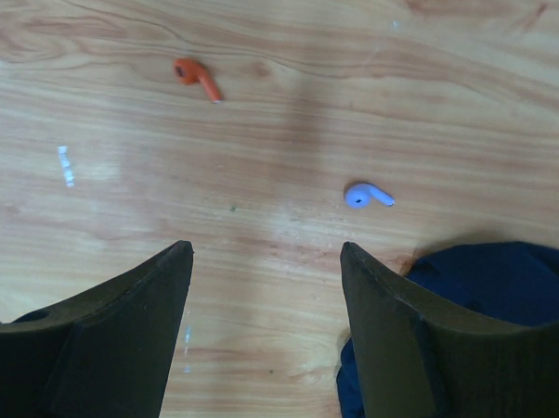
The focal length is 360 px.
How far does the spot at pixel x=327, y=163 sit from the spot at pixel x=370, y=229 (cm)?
I'd say 5.6 centimetres.

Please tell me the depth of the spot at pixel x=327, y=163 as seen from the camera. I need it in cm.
The depth is 23.4 centimetres.

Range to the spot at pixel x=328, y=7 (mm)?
It's about 206 millimetres away.

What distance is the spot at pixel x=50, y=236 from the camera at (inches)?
It's about 9.4 inches away.

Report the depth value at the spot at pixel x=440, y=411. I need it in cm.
It's 6.6 centimetres away.

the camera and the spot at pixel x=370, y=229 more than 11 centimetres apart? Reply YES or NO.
YES

